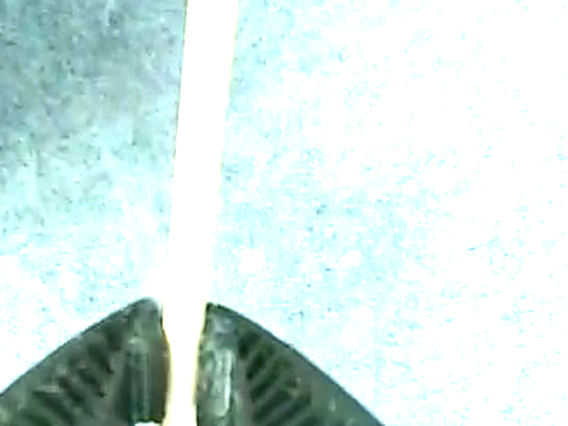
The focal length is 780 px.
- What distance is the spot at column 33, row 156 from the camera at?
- Measured from the camera, the spot at column 33, row 156 is 21.0 centimetres away.
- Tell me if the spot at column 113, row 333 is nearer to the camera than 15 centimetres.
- Yes
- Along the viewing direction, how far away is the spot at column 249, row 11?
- Looking through the camera, the spot at column 249, row 11 is about 19.4 centimetres away.
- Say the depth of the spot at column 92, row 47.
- In this image, the depth of the spot at column 92, row 47 is roughly 19.7 centimetres.
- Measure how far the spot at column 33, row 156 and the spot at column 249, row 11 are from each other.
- The real-world distance between the spot at column 33, row 156 and the spot at column 249, row 11 is approximately 7.2 centimetres.
